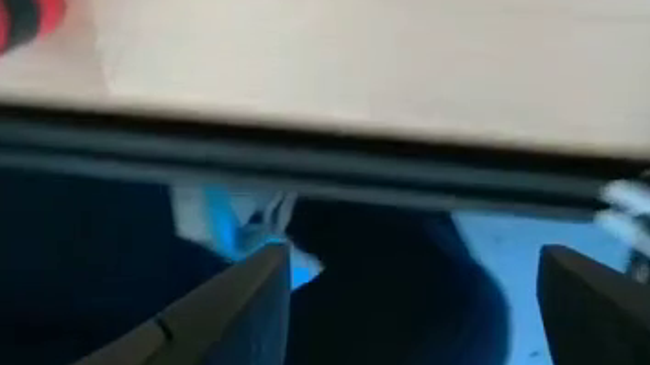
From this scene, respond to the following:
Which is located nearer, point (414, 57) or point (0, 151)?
point (414, 57)

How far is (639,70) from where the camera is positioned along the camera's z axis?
0.619 ft

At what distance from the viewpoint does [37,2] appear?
20.2 centimetres

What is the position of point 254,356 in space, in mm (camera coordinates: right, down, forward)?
(-10, 24, 84)

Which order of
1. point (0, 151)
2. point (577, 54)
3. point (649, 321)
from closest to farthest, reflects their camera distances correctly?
point (649, 321)
point (577, 54)
point (0, 151)

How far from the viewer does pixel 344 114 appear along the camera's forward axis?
21.8 centimetres

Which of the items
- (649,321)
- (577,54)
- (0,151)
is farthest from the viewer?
(0,151)

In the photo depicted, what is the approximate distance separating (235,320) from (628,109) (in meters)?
0.171

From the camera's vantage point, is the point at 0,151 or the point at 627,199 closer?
the point at 627,199

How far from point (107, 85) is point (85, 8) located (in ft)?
0.095

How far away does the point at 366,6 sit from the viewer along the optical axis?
7.71 inches

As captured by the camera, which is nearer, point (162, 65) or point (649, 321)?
point (649, 321)

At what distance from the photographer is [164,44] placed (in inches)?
8.53

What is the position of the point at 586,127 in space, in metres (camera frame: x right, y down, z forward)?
(0.091, -0.019, 0.202)

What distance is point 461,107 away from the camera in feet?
0.683

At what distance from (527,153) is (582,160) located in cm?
2.0

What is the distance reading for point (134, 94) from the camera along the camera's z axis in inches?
9.05

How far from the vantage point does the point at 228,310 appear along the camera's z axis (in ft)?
0.257

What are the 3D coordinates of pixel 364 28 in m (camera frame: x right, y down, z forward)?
(0.014, -0.052, 0.200)

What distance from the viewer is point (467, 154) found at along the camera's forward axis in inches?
8.53

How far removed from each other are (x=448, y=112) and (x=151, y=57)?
10.9 cm

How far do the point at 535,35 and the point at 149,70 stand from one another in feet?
0.450
